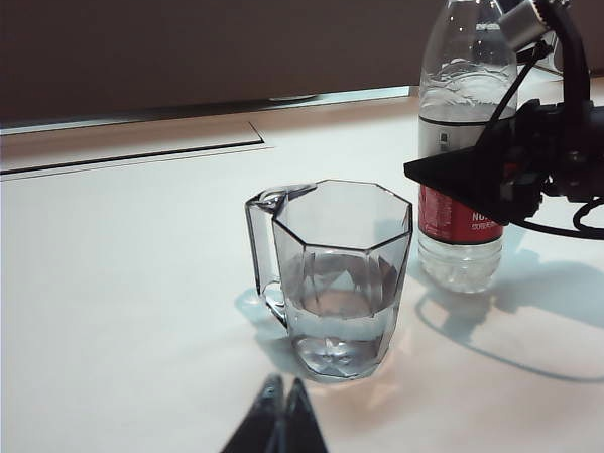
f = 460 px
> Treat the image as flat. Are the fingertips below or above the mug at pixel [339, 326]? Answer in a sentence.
The fingertips appear below the mug at pixel [339, 326] in the image.
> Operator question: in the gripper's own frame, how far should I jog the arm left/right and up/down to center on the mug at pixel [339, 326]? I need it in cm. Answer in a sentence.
Aligning the claw with the mug at pixel [339, 326] in the gripper's own frame takes 1.3 cm to the right and 10.4 cm down.
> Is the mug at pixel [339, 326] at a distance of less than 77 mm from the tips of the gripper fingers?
no
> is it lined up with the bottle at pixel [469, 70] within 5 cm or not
no
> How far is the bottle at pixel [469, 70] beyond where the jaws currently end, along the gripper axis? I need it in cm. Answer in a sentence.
The fingertips would come level with the bottle at pixel [469, 70] after a forward move of 22.9 cm.
